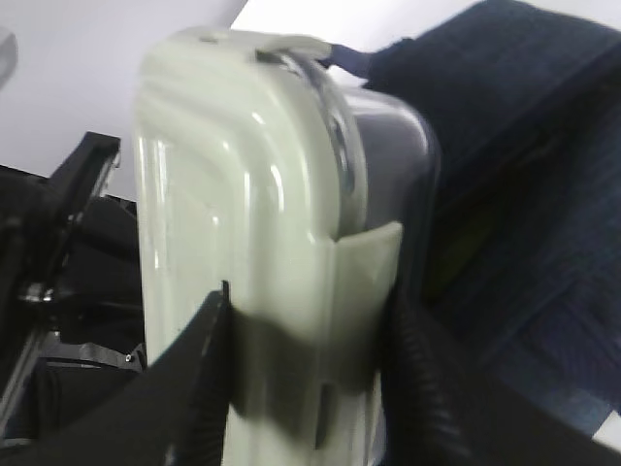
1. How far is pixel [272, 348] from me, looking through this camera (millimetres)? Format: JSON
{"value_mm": 100}
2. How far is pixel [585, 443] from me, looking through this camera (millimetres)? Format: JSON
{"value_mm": 60}
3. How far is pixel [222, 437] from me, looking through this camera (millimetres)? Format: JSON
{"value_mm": 98}
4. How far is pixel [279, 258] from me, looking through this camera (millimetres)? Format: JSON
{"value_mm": 95}
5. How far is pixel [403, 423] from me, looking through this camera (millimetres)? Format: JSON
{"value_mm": 93}
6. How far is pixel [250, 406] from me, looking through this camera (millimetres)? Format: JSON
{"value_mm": 108}
